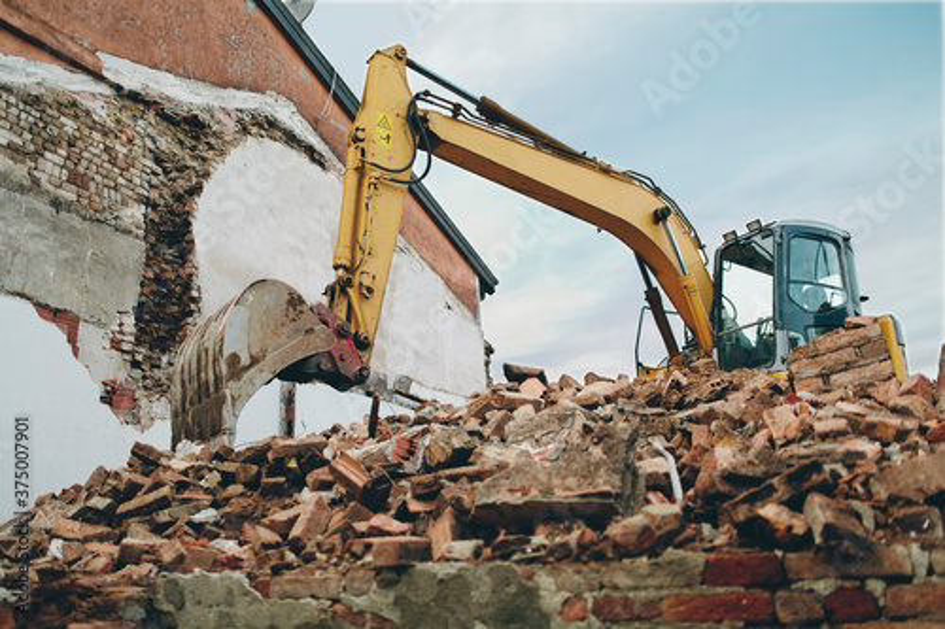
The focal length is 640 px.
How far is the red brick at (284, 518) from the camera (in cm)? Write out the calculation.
Edges: (260, 523), (302, 507)
Physical size ~ 21.6 cm
Apparent size = sqrt((302 - 260)**2 + (523 - 507)**2) = 45 px
Distance from the camera = focal length * physical size / apparent size = 640 * 21.6 / 45 = 307.2 cm
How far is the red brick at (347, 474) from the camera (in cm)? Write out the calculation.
Edges: (331, 460), (365, 485)
Physical size ~ 21.1 cm
Apparent size = sqrt((365 - 331)**2 + (485 - 460)**2) = 42 px
Distance from the camera = focal length * physical size / apparent size = 640 * 21.1 / 42 = 321.5 cm
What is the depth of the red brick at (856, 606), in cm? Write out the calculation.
Edges: (825, 611), (881, 608)
Physical size ~ 18.1 cm
Apparent size = sqrt((881 - 825)**2 + (611 - 608)**2) = 56 px
Distance from the camera = focal length * physical size / apparent size = 640 * 18.1 / 56 = 206.9 cm
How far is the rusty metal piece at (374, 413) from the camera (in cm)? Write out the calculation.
Edges: (377, 394), (371, 438)
Physical size ~ 31.8 cm
Apparent size = sqrt((377 - 371)**2 + (438 - 394)**2) = 44 px
Distance from the camera = focal length * physical size / apparent size = 640 * 31.8 / 44 = 462.5 cm
